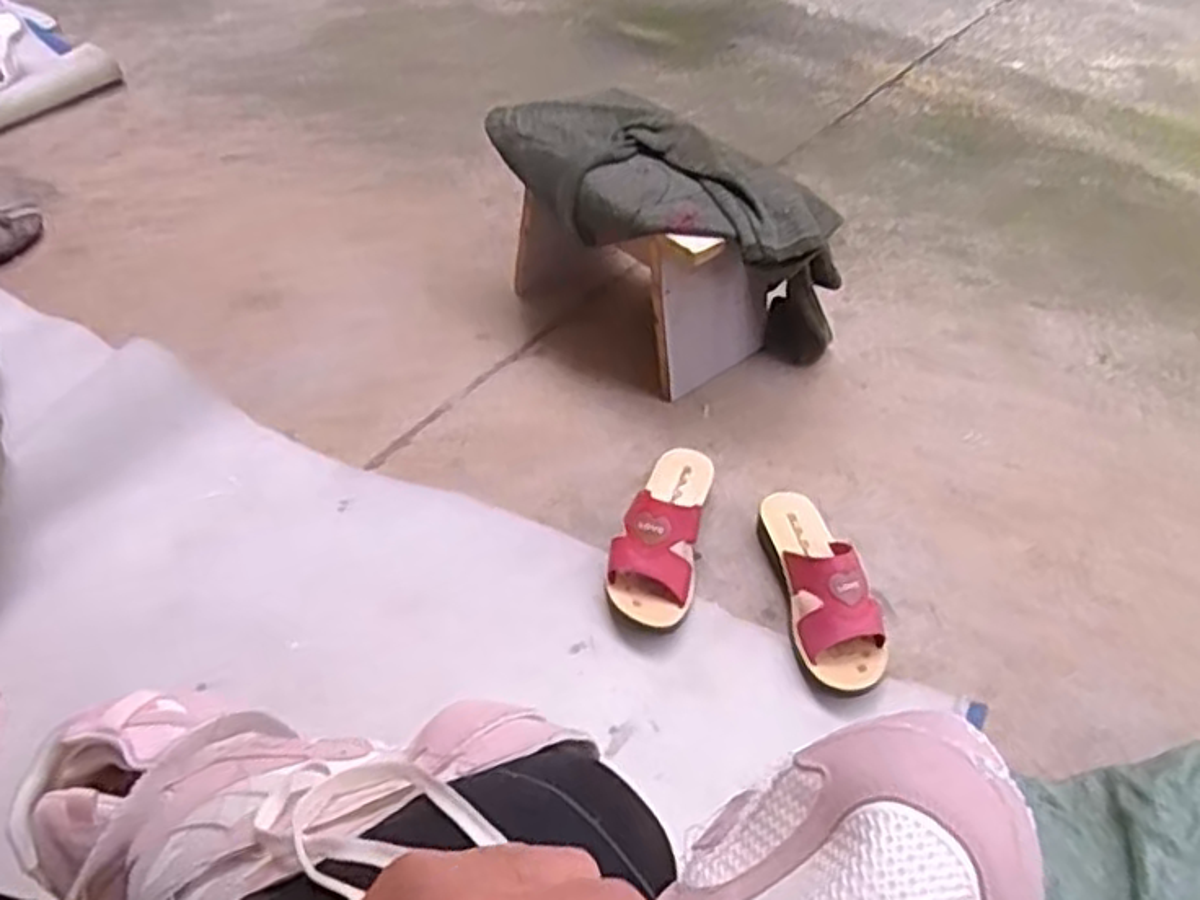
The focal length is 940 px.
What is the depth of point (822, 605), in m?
0.87
